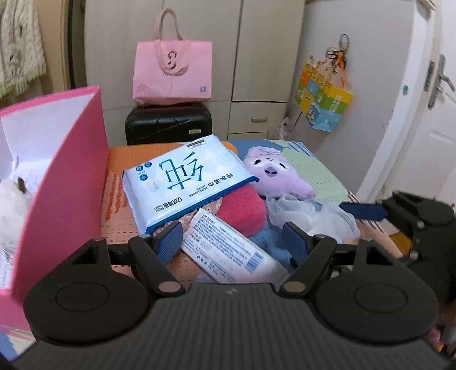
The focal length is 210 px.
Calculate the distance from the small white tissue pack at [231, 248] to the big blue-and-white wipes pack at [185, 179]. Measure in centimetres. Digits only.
8.1
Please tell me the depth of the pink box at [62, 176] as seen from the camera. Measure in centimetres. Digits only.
11.4
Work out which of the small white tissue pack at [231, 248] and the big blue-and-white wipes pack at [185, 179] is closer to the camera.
small white tissue pack
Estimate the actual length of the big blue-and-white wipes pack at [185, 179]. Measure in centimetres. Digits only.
12.0
